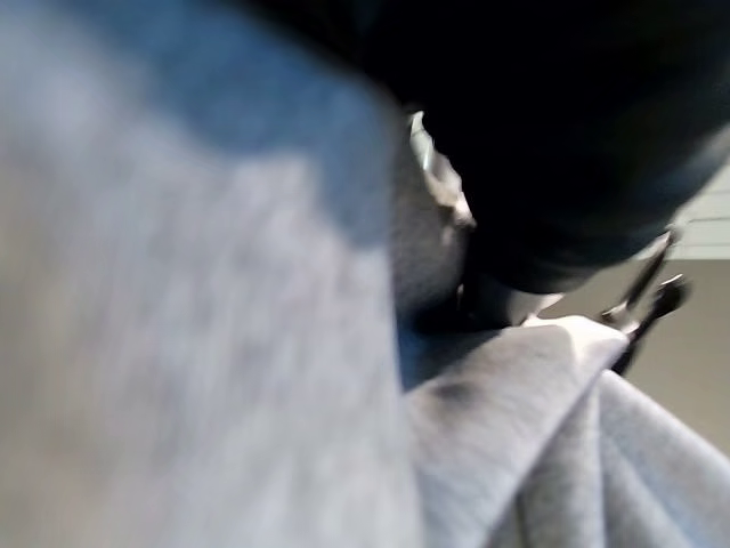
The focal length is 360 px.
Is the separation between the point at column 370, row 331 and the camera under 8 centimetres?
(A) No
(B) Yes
B
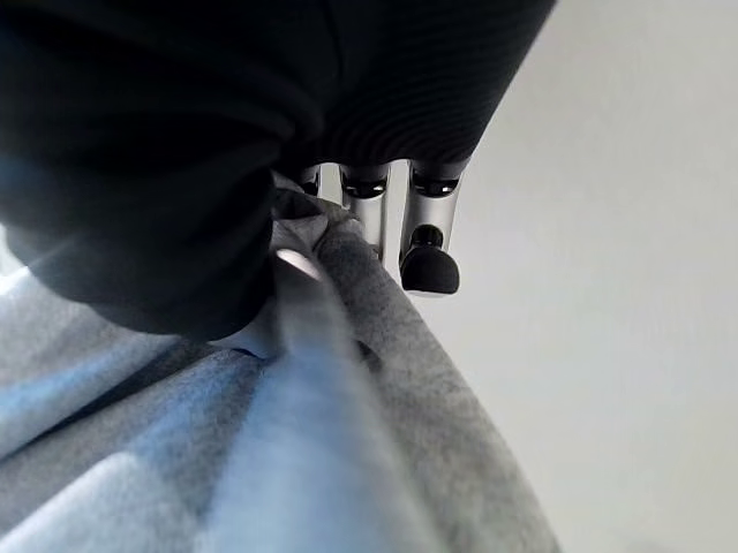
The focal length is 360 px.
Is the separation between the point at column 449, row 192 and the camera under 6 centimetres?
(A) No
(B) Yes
A
